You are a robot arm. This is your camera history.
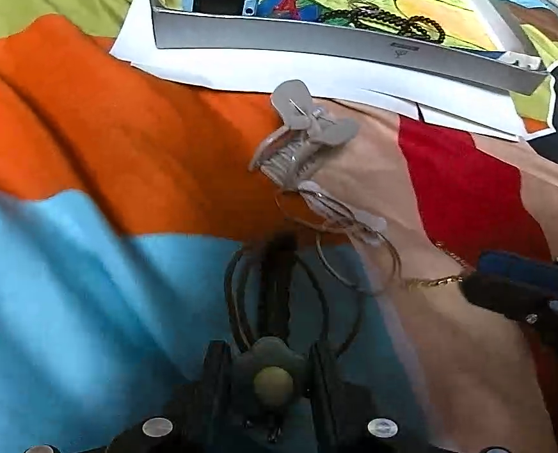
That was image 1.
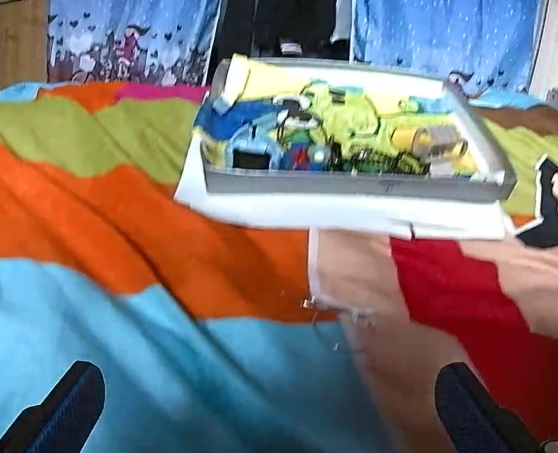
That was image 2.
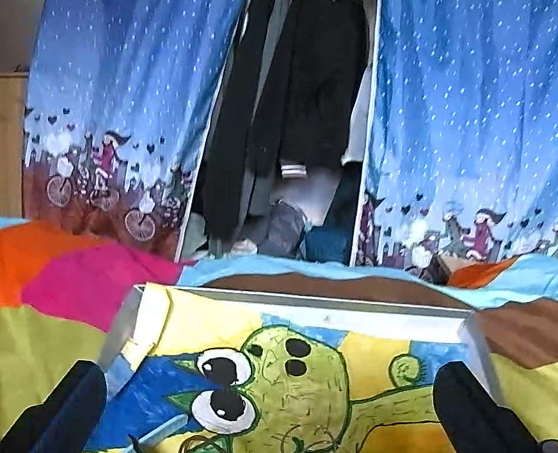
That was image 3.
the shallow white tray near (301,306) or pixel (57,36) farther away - Pixel (57,36)
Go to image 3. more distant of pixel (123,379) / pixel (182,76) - Pixel (182,76)
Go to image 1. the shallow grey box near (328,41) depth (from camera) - 259 mm
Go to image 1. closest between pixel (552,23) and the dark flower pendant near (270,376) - The dark flower pendant near (270,376)
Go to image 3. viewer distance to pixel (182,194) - 1035 mm
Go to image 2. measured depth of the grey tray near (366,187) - 383 mm
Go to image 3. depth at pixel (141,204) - 1027 mm
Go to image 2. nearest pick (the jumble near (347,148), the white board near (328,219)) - The white board
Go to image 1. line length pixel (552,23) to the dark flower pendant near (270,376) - 769 mm
